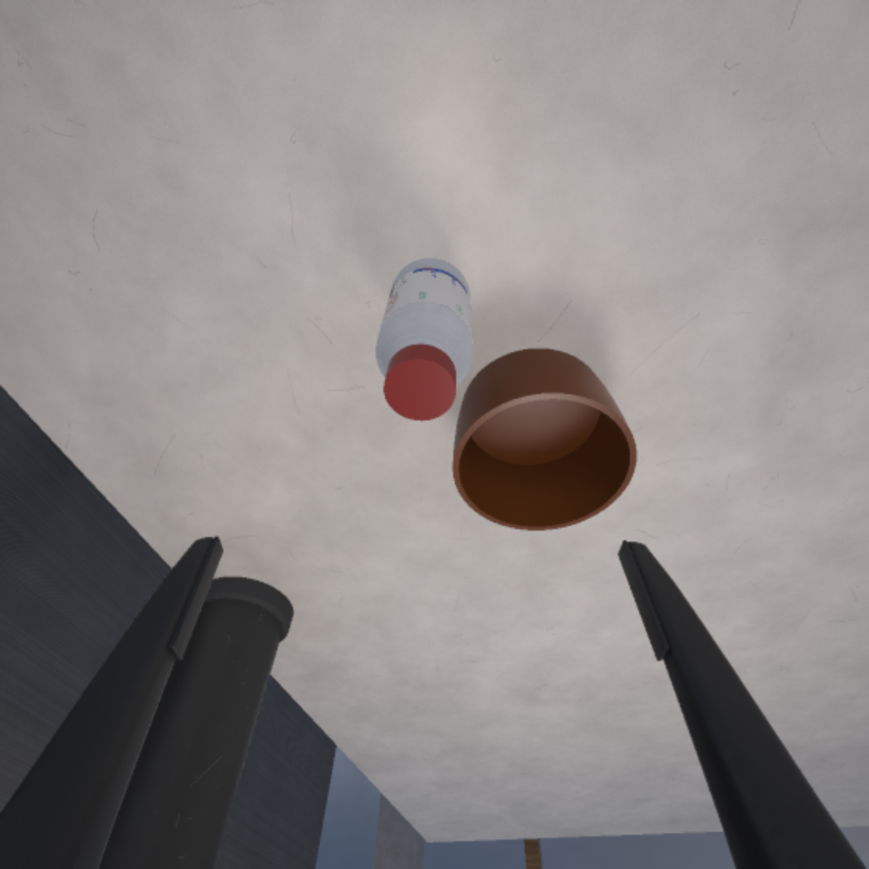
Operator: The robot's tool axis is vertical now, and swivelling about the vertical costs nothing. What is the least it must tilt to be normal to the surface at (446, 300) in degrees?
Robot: 90
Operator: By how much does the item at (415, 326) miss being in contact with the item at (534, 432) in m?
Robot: 0.03
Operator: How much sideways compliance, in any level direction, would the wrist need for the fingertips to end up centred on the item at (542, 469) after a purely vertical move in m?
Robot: 0.10
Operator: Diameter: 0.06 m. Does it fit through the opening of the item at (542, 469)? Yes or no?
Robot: yes
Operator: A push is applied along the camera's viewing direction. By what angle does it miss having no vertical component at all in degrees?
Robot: 52
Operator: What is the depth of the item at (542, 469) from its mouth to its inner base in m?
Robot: 0.05
